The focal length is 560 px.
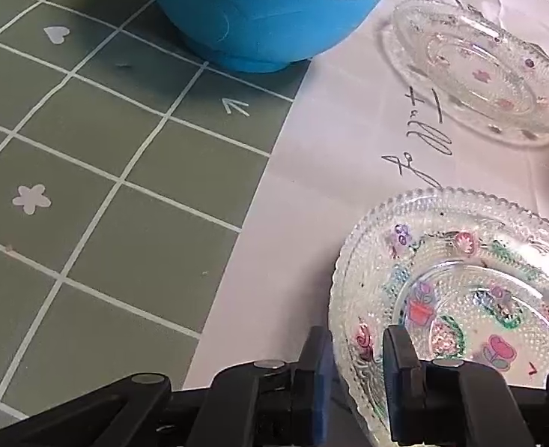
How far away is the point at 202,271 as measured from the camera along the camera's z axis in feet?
0.629

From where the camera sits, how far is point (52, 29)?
25.4cm

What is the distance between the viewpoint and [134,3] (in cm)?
29.2

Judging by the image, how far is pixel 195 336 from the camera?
0.572 feet

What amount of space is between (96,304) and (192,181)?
0.222ft

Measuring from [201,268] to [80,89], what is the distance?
0.104 m

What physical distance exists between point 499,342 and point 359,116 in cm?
14.1

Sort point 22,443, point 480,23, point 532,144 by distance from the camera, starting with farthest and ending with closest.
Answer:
point 480,23 > point 532,144 > point 22,443

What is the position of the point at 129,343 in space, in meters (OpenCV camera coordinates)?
(-0.045, 0.036, 0.166)

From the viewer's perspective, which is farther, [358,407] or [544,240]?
[544,240]

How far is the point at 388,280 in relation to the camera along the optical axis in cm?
19.4

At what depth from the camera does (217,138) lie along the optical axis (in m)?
0.239

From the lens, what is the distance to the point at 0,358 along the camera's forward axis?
0.486 feet

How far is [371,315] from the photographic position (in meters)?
0.183

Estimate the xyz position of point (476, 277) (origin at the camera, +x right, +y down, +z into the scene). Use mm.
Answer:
(79, 22, 210)

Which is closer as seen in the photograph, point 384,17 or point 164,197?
point 164,197

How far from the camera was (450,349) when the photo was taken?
0.613 ft

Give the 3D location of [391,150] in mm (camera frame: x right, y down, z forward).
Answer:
(58, -36, 272)

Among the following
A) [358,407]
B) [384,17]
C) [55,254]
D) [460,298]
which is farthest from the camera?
[384,17]

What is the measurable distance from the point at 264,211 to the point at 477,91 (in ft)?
0.675

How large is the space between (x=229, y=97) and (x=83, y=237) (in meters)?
0.109

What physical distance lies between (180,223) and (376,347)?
0.271 ft
